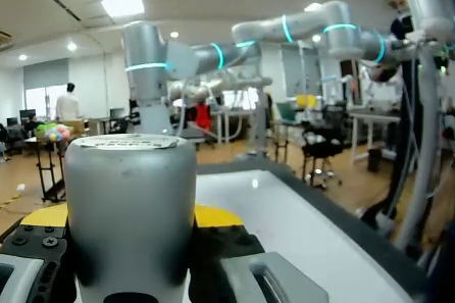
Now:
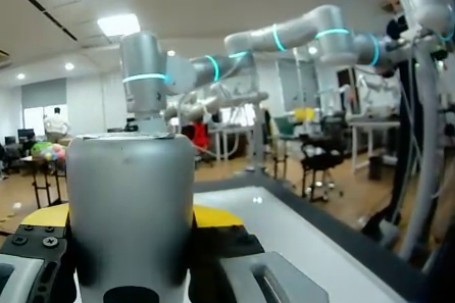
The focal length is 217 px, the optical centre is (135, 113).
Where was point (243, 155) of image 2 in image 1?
[245, 138]
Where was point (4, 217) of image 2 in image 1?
[8, 199]
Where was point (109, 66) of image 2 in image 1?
[112, 46]
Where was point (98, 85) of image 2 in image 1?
[101, 65]
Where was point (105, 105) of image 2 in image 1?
[108, 85]
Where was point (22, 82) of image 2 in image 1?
[25, 63]
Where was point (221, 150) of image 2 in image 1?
[223, 132]
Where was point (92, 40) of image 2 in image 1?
[95, 20]
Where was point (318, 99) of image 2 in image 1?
[320, 87]
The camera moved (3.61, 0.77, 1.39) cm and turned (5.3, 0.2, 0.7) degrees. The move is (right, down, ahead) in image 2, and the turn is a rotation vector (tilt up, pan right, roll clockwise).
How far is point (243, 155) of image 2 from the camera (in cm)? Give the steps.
Match in image 1: (245, 138)
Lens distortion: too large to triangulate
Estimated depth ≈ 437.4 cm
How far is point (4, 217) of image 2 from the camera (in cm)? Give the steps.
Match in image 1: (8, 199)
Lens distortion: too large to triangulate
Estimated depth ≈ 203.1 cm
